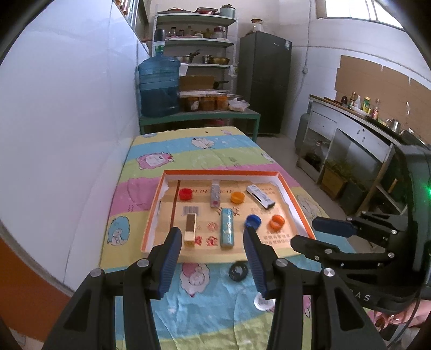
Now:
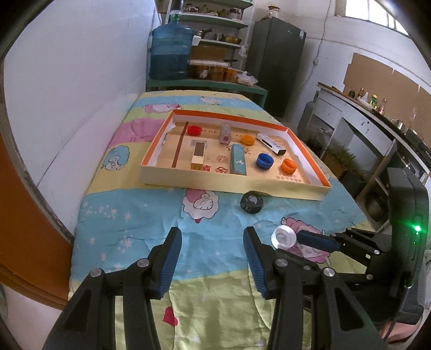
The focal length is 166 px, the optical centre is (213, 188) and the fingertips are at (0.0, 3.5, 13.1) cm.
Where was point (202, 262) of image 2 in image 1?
[198, 323]
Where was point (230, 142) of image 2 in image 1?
[219, 204]
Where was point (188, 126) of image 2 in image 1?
[180, 190]
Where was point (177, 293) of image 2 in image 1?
[181, 346]
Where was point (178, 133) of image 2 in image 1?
[171, 200]
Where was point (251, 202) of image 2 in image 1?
[237, 273]
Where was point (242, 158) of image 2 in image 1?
[231, 226]
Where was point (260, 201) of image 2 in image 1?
[245, 270]
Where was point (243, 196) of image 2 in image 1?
[230, 267]
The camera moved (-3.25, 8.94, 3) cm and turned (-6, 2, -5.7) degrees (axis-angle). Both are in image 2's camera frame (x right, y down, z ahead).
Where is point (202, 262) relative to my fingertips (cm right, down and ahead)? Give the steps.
Match in image 1: (198, 323)
Lens distortion: too large to triangulate
Depth ≈ 15.6 cm
Right of the camera ≈ -1.0 cm
Down from the camera ≈ 7.5 cm
From the fingertips = (right, down, depth) − fingertips = (-1.0, 7.5, 15.6) − (0.0, 3.5, 13.1) = (-1.0, 4.0, 2.5) cm
If I closed now, would that point be between the fingertips? no
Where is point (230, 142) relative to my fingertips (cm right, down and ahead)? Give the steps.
Match in image 1: (219, 204)
Lens distortion: small
Without the rotation = (219, 204) rotated by (6, -2, 5.7) degrees = (212, 187)
Shift in y = 187 − 142 = 45 px
Pixels from centre = 187 − 188 = -1 px
Depth = (focal length × move down − pixels from centre × move ahead) ÷ shift = (166 × 8.94 − (-1) × 3) ÷ 45 = (1484.04 − (-3)) ÷ 45 = 1487.04 ÷ 45 = 33.0 cm
Right of the camera ≈ 3.5 cm
Down from the camera ≈ -9.4 cm
From the fingertips = (right, down, depth) − fingertips = (3.5, -9.4, 33.0) − (0.0, 3.5, 13.1) = (3.5, -12.9, 19.9) cm
If I closed now, would that point be between the fingertips? no
